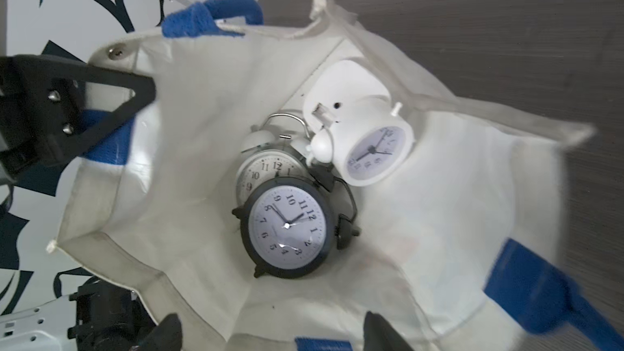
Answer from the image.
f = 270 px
Is the black-rimmed alarm clock @ (287, 225) less than 320 mm from where the fingers end?
Options: Yes | No
Answer: Yes
Sideways, where's the white alarm clock @ (373, 146) compared to the fingertips?
Options: 82 mm right | 82 mm left
Answer: 82 mm right
Going 300 mm along the direction the fingers point: short of the white alarm clock @ (373, 146) still?
Options: Yes | No
Answer: No
